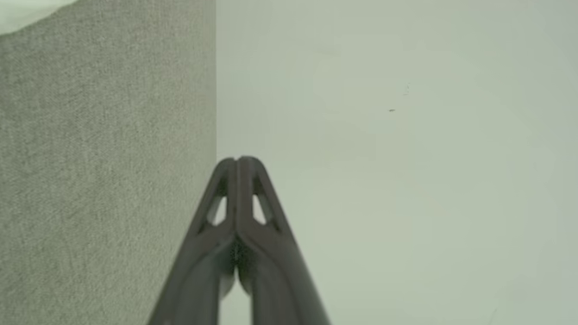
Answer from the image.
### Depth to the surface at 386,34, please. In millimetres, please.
482 millimetres

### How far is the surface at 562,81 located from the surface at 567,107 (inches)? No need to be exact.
1 inch

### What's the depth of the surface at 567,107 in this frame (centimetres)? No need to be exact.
48 centimetres

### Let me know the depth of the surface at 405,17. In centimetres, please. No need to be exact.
48 centimetres

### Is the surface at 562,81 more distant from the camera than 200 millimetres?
yep

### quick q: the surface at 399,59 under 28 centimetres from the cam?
nope

